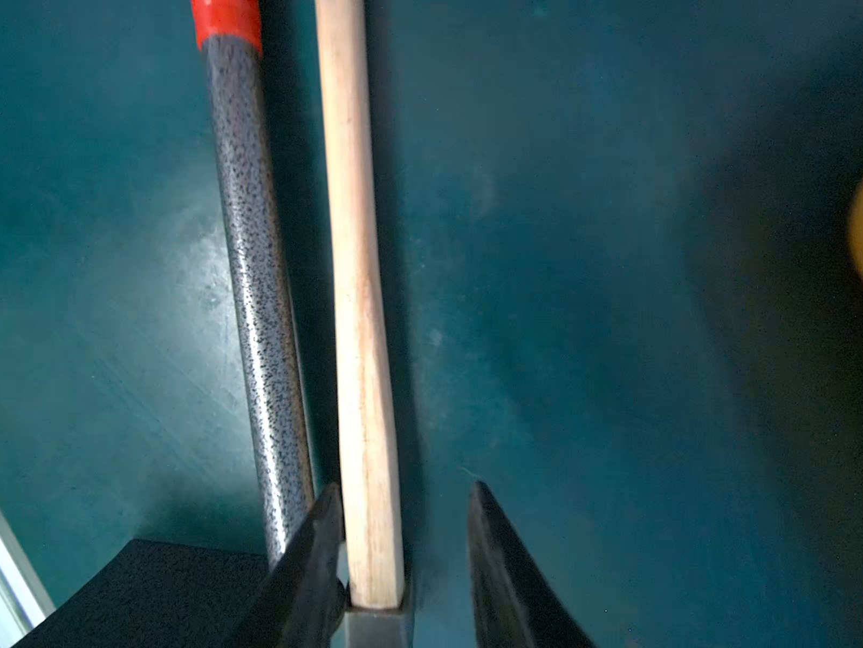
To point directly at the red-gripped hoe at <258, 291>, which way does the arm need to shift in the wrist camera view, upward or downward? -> Up
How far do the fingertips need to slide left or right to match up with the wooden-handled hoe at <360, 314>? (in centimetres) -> Left: 1.4 centimetres
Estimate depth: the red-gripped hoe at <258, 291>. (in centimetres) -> 15.1 centimetres
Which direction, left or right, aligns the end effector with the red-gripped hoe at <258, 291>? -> Left
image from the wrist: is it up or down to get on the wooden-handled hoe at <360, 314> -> Up
